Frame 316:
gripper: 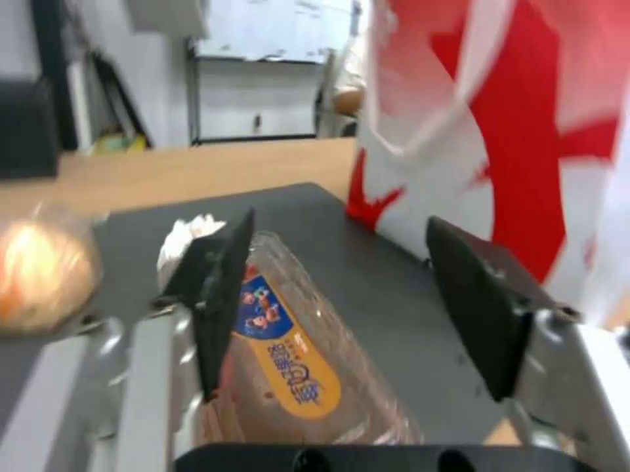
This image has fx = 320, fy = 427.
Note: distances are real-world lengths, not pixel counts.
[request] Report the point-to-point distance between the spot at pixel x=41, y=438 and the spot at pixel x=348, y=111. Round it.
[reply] Taking depth into account, the spot at pixel x=41, y=438 and the spot at pixel x=348, y=111 are 206 cm apart.
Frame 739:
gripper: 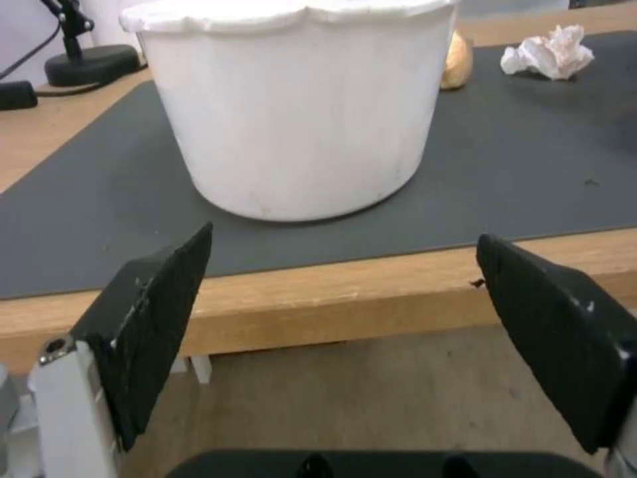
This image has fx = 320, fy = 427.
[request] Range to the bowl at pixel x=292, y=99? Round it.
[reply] The bowl at pixel x=292, y=99 lies at roughly 15 cm from the camera.
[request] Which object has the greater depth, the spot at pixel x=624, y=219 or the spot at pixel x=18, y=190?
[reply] Of the spot at pixel x=624, y=219 and the spot at pixel x=18, y=190, the one with the larger depth is the spot at pixel x=18, y=190.
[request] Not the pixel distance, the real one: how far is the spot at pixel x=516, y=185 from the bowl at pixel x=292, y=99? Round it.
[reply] As the crow flies, the spot at pixel x=516, y=185 to the bowl at pixel x=292, y=99 is 16 cm.
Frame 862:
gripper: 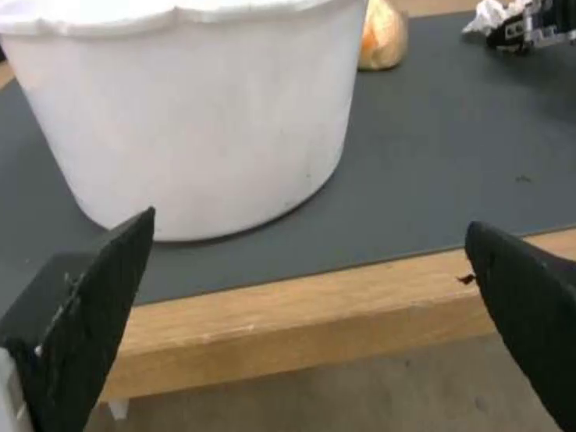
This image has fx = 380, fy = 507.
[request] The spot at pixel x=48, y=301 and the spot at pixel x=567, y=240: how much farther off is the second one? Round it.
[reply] Depth-wise, the spot at pixel x=567, y=240 exceeds the spot at pixel x=48, y=301 by 11 cm.
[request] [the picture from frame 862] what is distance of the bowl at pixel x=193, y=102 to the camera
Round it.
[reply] The depth of the bowl at pixel x=193, y=102 is 16 cm.
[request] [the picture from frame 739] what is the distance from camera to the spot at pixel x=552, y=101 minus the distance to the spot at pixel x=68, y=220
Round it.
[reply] Along the optical axis, the spot at pixel x=552, y=101 is offset behind the spot at pixel x=68, y=220 by 9 cm.
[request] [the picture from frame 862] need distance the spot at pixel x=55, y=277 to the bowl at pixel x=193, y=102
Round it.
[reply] Straight-line distance, the spot at pixel x=55, y=277 to the bowl at pixel x=193, y=102: 9 cm.
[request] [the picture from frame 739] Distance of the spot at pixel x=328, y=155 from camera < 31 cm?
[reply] yep
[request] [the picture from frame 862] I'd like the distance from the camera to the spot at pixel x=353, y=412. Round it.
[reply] From where the picture was taken, the spot at pixel x=353, y=412 is about 99 cm away.
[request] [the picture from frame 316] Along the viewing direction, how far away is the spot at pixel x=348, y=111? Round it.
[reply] The distance from the camera to the spot at pixel x=348, y=111 comes out to 201 cm.
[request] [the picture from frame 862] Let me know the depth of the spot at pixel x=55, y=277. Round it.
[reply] Seen from the camera, the spot at pixel x=55, y=277 lies at a depth of 8 cm.
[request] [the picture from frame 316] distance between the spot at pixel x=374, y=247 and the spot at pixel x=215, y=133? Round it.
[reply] Measured in 3D, the distance from the spot at pixel x=374, y=247 to the spot at pixel x=215, y=133 is 284 cm.
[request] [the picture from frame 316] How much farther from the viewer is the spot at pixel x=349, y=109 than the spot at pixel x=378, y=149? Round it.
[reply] The front-to-back separation from the spot at pixel x=378, y=149 back to the spot at pixel x=349, y=109 is 163 cm.
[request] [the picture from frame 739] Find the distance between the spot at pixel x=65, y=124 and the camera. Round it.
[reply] The spot at pixel x=65, y=124 appears at a camera distance of 37 cm.
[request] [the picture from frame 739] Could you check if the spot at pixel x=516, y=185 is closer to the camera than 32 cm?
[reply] yep
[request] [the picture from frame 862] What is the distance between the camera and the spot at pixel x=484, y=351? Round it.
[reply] The estimated depth of the spot at pixel x=484, y=351 from the camera is 110 cm.
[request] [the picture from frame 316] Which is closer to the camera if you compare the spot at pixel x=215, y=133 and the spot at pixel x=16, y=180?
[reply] Between the spot at pixel x=215, y=133 and the spot at pixel x=16, y=180, the one that comes first in depth is the spot at pixel x=16, y=180.
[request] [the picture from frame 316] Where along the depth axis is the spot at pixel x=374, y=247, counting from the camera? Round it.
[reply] Seen from the camera, the spot at pixel x=374, y=247 lies at a depth of 39 cm.
